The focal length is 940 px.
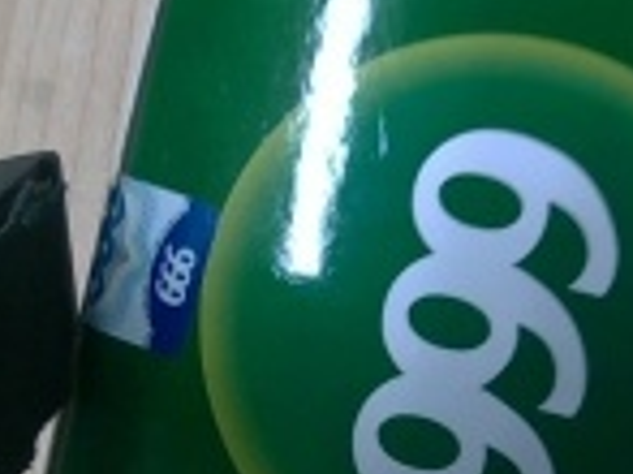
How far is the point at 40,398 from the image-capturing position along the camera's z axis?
0.087m

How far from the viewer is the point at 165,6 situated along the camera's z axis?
0.088 metres

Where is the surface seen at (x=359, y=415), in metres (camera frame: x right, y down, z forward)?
(0.004, 0.016, 0.088)

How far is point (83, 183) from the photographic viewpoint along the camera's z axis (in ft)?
0.569

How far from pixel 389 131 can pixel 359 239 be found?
10 mm

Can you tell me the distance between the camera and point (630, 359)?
83 mm

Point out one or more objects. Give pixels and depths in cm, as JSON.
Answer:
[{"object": "yellow circle", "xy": [497, 312], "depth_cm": 8.5}]

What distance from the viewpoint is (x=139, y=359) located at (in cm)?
8.6

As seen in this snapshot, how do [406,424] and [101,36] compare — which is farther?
[101,36]

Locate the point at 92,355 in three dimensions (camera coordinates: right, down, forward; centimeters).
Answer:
(-1.9, 1.0, 8.4)

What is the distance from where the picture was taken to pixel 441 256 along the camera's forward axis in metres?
0.085

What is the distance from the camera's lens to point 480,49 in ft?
0.270

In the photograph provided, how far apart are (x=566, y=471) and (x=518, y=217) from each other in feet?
0.077

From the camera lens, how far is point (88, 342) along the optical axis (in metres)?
0.084

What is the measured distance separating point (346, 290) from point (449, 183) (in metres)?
0.014

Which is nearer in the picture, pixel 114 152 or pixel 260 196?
pixel 260 196
